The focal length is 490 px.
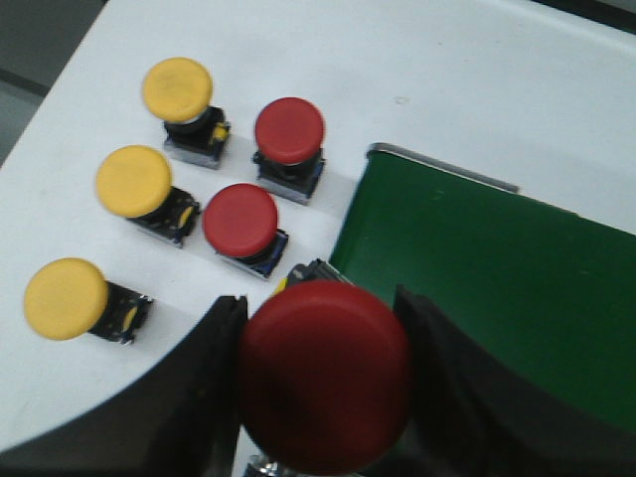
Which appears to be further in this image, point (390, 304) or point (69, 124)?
point (69, 124)

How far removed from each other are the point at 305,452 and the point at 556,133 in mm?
311

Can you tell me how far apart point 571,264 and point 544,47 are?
0.193 metres

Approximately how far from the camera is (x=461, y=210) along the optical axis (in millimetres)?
250

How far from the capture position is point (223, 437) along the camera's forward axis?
0.312ft

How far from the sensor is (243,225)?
23.9 centimetres

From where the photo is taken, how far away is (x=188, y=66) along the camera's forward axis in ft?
0.863

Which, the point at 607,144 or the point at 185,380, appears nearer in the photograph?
the point at 185,380

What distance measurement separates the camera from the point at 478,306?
237mm

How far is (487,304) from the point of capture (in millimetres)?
237

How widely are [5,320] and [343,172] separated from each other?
0.749 feet

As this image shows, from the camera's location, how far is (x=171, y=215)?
27.7cm

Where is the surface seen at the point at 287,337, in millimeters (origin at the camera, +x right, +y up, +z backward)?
(-6, -25, -101)

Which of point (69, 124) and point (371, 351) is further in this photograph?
point (69, 124)

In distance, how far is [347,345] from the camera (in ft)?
0.331

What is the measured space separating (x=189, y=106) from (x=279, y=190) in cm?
7.8

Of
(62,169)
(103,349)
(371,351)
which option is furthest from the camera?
(62,169)

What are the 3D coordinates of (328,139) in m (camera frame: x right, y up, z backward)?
(0.007, 0.053, -0.335)

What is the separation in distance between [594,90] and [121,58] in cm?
33.8

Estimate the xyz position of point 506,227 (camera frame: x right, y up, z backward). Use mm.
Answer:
(95, -5, -248)

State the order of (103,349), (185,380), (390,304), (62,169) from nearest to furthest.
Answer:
1. (185,380)
2. (390,304)
3. (103,349)
4. (62,169)

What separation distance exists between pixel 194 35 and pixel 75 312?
0.222 meters

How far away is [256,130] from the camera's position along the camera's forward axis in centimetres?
25.5
